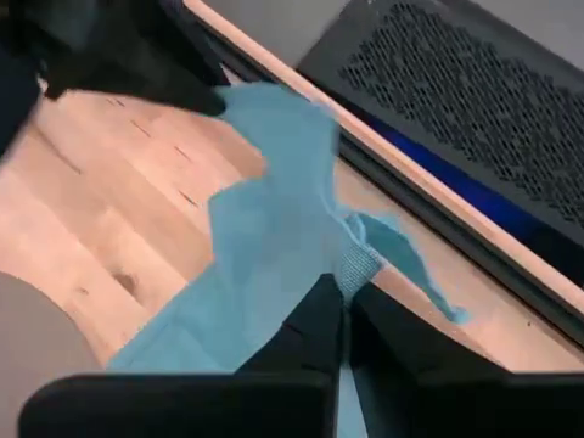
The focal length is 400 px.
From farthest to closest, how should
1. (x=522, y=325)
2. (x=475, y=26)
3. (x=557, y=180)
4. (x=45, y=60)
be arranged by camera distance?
1. (x=475, y=26)
2. (x=557, y=180)
3. (x=522, y=325)
4. (x=45, y=60)

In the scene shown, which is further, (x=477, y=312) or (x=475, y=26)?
(x=475, y=26)

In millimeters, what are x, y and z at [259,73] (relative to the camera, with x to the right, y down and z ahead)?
(-33, -149, 404)

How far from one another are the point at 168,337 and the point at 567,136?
0.63m

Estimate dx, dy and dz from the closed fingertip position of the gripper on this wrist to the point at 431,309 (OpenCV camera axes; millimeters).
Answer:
(109, 60, 232)

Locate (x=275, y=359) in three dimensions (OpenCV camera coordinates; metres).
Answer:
(-0.003, 0.022, 0.061)

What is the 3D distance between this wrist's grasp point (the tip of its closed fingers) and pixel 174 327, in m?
0.28

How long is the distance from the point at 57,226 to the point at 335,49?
50.4cm

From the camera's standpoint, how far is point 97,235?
1.258ft

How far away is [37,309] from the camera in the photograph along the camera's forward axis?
370mm

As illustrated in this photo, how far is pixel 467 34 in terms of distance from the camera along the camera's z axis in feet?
2.13

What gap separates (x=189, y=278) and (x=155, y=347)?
66 mm

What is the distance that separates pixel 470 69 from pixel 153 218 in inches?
21.62

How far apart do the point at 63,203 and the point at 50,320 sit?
113mm

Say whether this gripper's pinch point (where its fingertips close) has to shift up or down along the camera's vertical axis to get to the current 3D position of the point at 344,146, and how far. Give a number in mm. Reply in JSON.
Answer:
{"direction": "up", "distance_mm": 88}

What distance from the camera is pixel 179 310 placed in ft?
1.15

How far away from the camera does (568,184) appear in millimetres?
573

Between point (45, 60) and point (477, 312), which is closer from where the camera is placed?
point (45, 60)

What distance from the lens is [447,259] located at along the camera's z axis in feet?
1.15

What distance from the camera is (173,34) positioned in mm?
200

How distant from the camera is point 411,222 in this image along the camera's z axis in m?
0.36

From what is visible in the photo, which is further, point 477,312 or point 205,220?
point 205,220

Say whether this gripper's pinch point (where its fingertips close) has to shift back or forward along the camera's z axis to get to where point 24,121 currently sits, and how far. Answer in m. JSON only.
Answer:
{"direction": "forward", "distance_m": 0.026}

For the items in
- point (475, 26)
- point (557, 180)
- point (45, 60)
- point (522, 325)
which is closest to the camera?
point (45, 60)

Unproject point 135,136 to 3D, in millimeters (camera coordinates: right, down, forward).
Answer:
(-161, -84, 407)

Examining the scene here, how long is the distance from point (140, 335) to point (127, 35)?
0.27 m

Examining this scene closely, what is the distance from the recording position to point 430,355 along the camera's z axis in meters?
0.06
